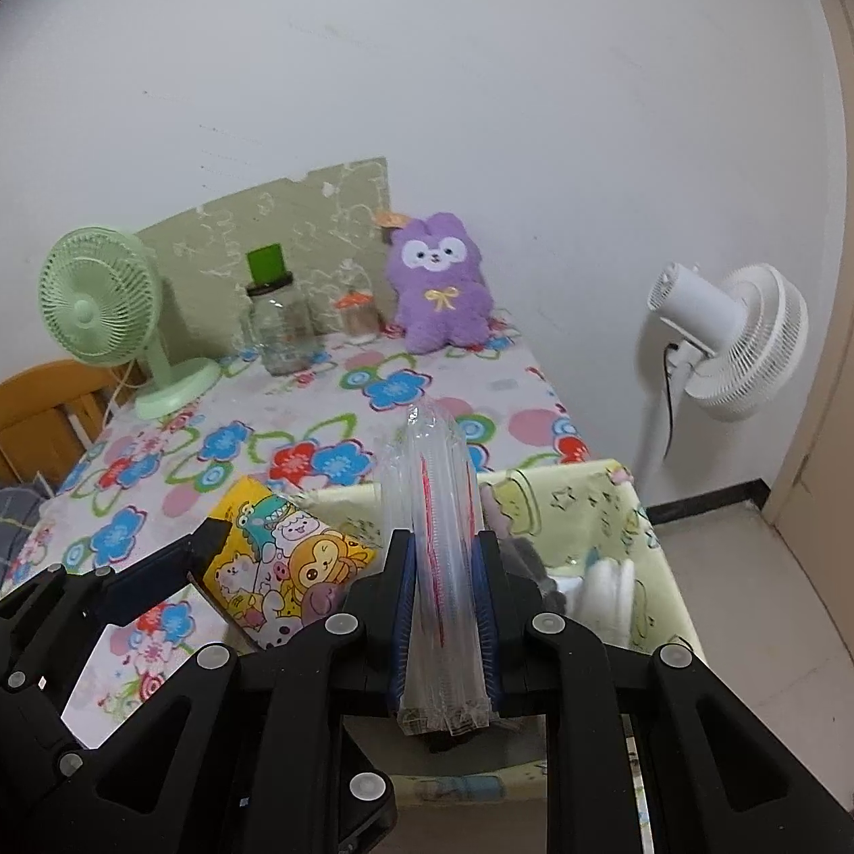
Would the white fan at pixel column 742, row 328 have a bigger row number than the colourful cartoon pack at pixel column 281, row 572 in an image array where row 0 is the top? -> no
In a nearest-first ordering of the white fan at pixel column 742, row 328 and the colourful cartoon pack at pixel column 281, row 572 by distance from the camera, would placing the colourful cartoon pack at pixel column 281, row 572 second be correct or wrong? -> wrong
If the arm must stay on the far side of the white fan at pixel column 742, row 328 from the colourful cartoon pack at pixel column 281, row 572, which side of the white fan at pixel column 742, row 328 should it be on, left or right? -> right
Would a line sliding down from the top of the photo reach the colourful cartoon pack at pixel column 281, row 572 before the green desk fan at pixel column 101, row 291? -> no
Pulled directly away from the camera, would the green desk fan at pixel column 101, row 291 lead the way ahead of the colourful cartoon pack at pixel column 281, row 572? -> yes
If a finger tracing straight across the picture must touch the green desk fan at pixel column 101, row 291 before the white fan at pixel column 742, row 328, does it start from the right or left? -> left
